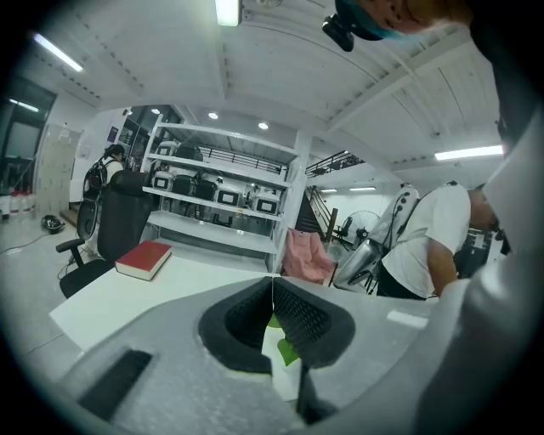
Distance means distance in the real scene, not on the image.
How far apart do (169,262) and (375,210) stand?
5442 mm

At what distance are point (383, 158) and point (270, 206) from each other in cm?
311.0

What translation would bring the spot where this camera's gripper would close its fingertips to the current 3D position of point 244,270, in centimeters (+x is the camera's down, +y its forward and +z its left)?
(26.5, 56.9, 16.1)

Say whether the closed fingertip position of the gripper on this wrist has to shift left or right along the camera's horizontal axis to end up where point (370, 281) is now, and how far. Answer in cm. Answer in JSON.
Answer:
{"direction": "right", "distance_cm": 121.0}

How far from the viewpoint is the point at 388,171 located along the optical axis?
7.989ft

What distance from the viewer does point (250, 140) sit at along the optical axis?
1384 mm

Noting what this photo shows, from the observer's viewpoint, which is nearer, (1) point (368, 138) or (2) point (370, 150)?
(1) point (368, 138)

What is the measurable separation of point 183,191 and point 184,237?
0.955 m

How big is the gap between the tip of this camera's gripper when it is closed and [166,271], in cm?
63.0

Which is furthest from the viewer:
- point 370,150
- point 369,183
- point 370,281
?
point 369,183

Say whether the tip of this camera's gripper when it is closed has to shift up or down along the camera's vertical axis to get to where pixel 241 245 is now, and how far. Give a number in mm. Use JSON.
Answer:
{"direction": "down", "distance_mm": 338}

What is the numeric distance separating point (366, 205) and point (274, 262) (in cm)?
461.1

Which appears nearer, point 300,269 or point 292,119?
point 300,269

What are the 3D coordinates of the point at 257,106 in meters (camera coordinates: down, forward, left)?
(-1.878, 1.847, 0.252)

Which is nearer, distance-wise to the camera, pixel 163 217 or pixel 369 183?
pixel 163 217

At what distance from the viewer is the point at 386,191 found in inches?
139.97

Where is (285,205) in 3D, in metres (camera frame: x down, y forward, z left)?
(-0.127, 1.802, -0.192)

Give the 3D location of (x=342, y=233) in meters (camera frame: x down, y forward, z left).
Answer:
(0.762, 4.700, -2.837)

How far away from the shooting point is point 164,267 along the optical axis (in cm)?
47.7

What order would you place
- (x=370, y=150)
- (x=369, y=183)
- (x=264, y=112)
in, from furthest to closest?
(x=369, y=183), (x=370, y=150), (x=264, y=112)

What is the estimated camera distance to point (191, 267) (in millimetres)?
562

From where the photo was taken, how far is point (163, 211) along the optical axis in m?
1.742

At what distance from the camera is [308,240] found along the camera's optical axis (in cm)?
207.6

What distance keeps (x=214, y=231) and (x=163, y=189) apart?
903 millimetres

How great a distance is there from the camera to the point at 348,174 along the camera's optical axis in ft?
13.745

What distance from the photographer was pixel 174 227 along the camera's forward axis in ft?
4.465

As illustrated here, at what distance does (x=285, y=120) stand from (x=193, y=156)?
164.0cm
